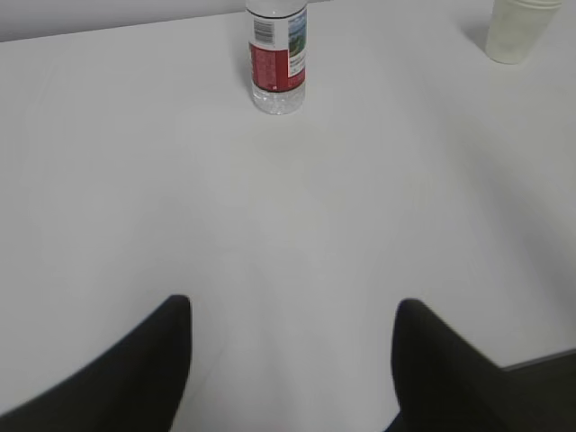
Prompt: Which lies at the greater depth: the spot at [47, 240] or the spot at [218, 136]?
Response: The spot at [218, 136].

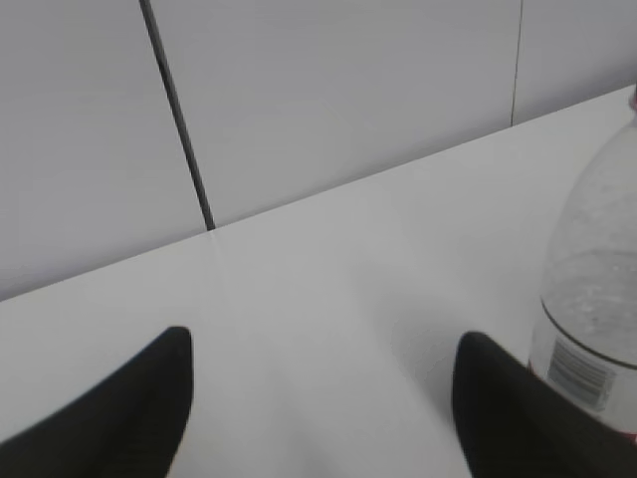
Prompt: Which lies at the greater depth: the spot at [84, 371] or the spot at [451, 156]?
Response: The spot at [451, 156].

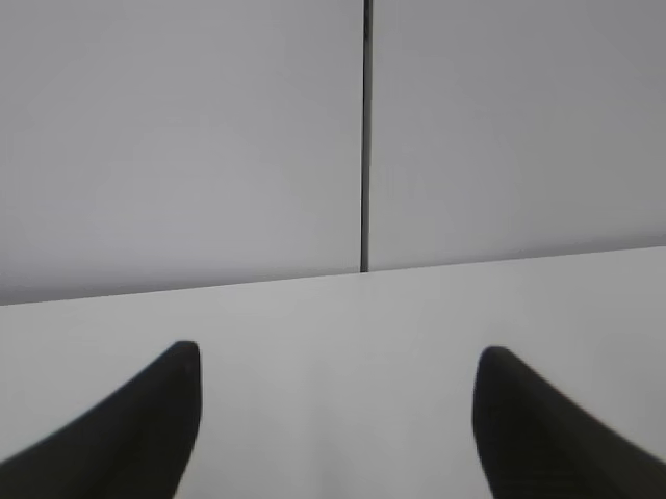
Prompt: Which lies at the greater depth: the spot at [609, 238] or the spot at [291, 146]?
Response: The spot at [609, 238].

